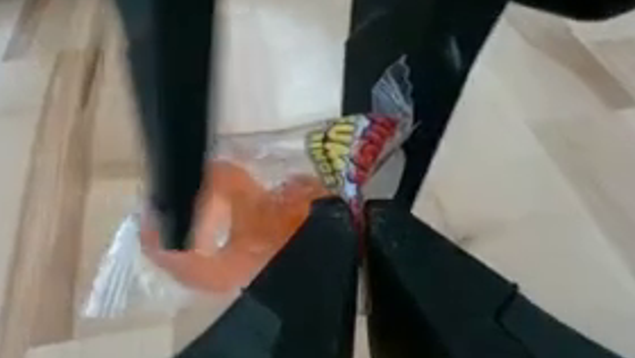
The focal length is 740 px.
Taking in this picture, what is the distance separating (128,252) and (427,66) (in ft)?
0.492

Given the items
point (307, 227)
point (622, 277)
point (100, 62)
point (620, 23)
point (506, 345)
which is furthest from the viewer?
point (100, 62)

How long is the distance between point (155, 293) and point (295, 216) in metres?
0.117

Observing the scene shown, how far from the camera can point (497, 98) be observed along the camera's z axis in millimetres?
289

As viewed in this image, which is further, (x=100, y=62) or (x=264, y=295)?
(x=100, y=62)

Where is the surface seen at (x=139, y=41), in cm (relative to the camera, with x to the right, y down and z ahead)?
(-2.9, -2.2, 11.6)

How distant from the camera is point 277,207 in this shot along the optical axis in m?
0.129

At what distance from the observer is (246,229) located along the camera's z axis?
0.129 metres

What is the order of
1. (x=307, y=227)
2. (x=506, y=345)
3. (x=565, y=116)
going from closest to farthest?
(x=506, y=345), (x=307, y=227), (x=565, y=116)

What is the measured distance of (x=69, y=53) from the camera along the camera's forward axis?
1.164 feet

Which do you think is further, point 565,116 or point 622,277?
point 565,116

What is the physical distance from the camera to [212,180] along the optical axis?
0.135 meters

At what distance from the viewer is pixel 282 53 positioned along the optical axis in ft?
1.094

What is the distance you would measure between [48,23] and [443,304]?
14.09 inches

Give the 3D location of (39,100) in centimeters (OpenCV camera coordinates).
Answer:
(-12.5, -3.5, 32.4)

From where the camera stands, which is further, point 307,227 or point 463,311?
point 307,227

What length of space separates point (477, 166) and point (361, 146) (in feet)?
0.472

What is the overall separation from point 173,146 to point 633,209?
174 millimetres

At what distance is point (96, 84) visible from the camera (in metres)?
0.329

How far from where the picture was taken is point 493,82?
29.8 centimetres

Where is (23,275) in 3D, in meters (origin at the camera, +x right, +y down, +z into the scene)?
(-0.096, 0.031, 0.241)

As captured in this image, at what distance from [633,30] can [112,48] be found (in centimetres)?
24.1

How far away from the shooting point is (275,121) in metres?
0.293
